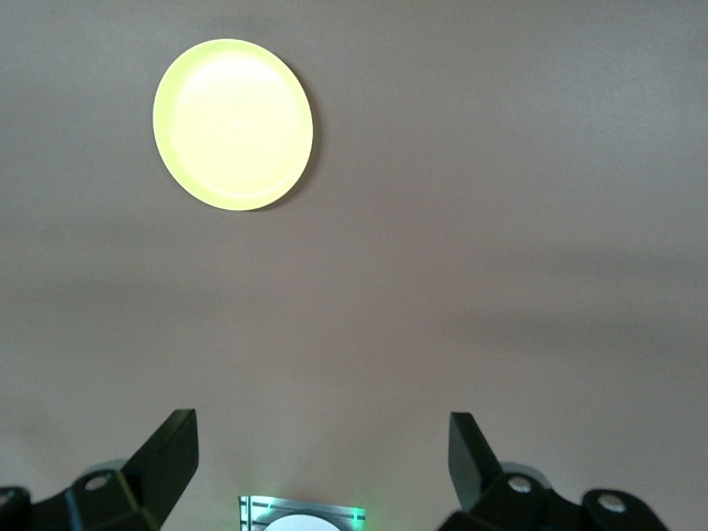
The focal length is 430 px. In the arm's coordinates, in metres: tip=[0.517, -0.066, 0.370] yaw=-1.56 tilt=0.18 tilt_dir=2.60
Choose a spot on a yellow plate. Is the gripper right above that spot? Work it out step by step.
Yellow plate: at (232, 116)
Going straight down, the gripper lands at: (372, 236)
Offset right in the image ≈ -0.161 m
Offset up in the image ≈ 0.140 m
Image right, in the arm's axes = (cos(yaw), sin(yaw)) = (cos(-1.56), sin(-1.56)) = (0.011, -1.000)
Image up, in the arm's axes = (-sin(yaw), cos(yaw)) = (1.000, 0.011)
Move = offset right · image right + offset up · image up = -0.161 · (0.011, -1.000) + 0.140 · (1.000, 0.011) = (0.138, 0.163) m
Goal = tip + move = (0.517, -0.066) + (0.138, 0.163) = (0.655, 0.097) m
Distance to move = √(0.138² + 0.163²) = 0.214 m
Lined up (within 0.02 m)? 0.214 ≥ 0.02, so no
